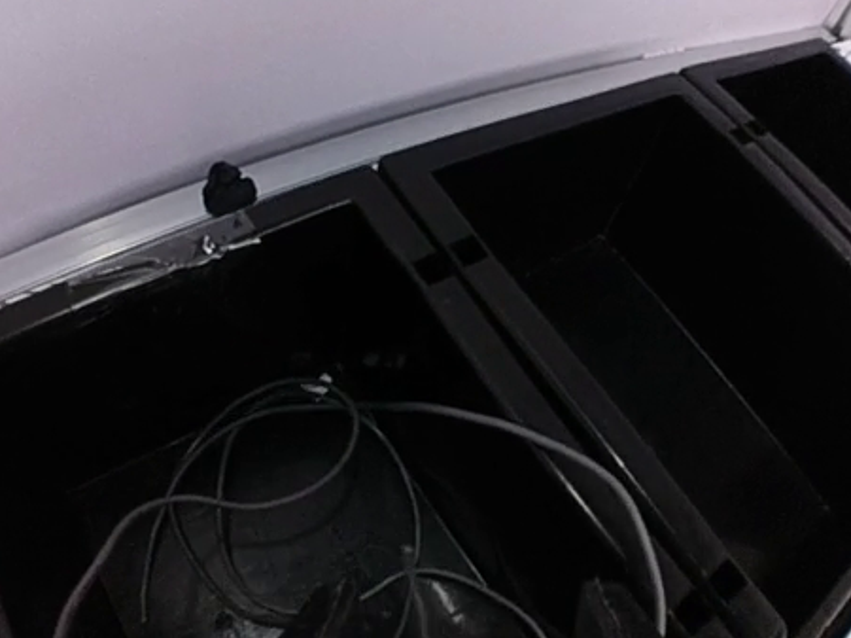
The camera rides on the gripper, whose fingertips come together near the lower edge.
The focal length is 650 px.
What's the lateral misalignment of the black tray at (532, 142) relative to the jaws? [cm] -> Right 1.7 cm.
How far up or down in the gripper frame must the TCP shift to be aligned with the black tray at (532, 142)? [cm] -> Up 4.8 cm.
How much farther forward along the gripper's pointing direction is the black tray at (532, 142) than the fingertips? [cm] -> About 11.0 cm.
